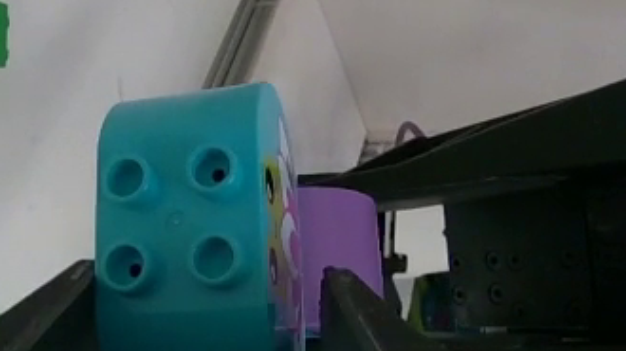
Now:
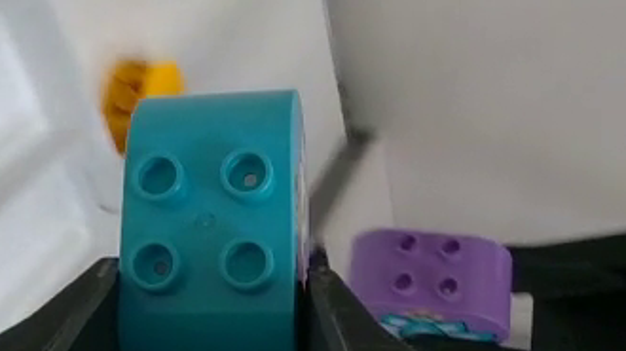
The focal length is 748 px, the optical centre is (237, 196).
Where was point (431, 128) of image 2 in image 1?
out of view
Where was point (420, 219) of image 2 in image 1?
[364, 39]
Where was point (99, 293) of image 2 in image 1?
on the gripper
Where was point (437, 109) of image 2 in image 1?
out of view
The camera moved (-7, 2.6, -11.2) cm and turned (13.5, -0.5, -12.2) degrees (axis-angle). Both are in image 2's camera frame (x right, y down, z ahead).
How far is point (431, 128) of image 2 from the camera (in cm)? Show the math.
Same point in image 1: out of view, so can't triangulate
Depth: about 82.8 cm
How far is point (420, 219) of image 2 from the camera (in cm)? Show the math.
Same point in image 1: (364, 39)
Lens distortion: small
Corrected for the turn = (364, 39) rotated by (-13.5, 0.5, 12.2) degrees = (380, 247)
Disparity in x = 380 - 420 = -40 px
Pixels from centre = 380 - 237 = 143 px
Depth = (focal length * move right - pixels from centre * move ahead) / disparity = (748 * (-7) - 143 * (-11.2)) / (-40) = (-5236 - (-1601.6)) / (-40) = -3634.4 / (-40) = 90.9 cm
